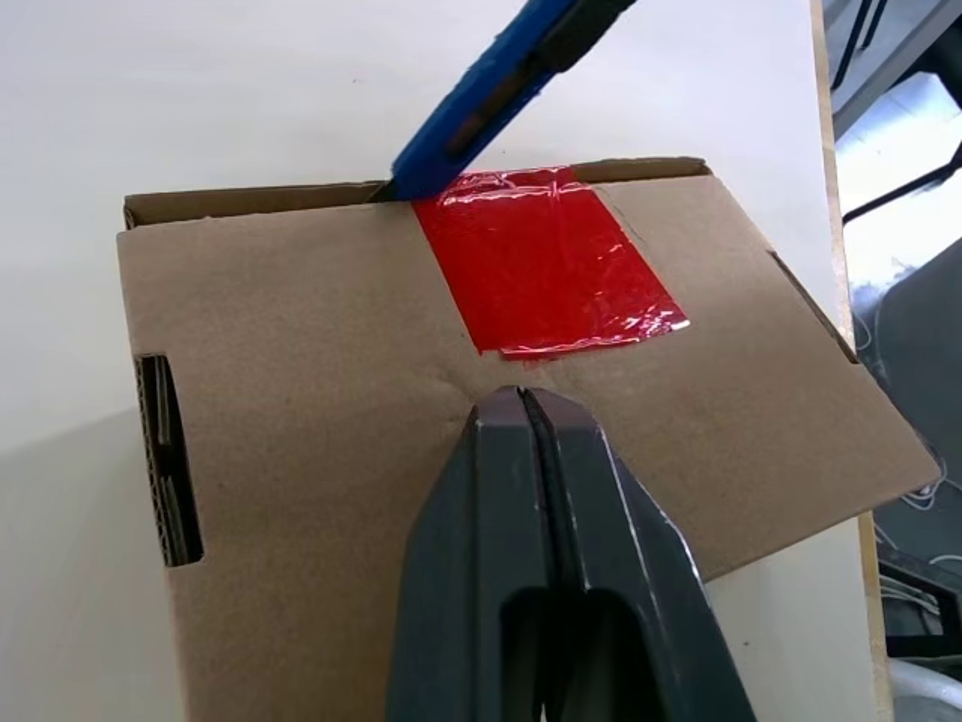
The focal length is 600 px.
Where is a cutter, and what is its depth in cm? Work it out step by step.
Position in the image: (489, 92)
Endpoints: (477, 62), (522, 108)
Size in pixels = sqrt((522 - 477)^2 + (108 - 62)^2) = 64 px
Physical size: about 1.3 cm
Depth = focal length * physical size / size in pixels = 600 * 1.3 / 64 = 12.2 cm
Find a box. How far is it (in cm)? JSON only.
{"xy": [329, 391], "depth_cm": 9.9}
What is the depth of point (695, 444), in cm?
11.0
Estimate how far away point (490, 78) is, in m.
0.117
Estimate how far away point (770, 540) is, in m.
0.104
